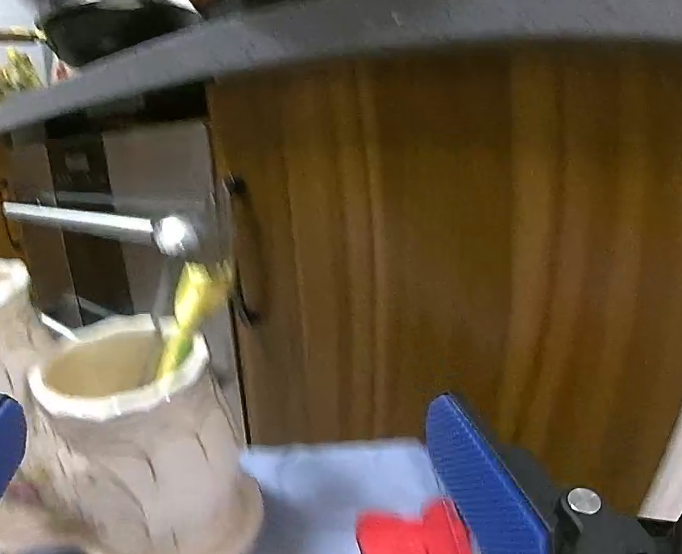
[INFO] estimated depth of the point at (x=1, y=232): 89.3 centimeters
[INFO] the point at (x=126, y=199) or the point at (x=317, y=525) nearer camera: The point at (x=317, y=525)
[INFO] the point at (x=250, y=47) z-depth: 36.0 centimeters
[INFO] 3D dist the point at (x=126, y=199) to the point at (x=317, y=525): 47.2 centimeters
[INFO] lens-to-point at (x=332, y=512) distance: 25.7 centimeters
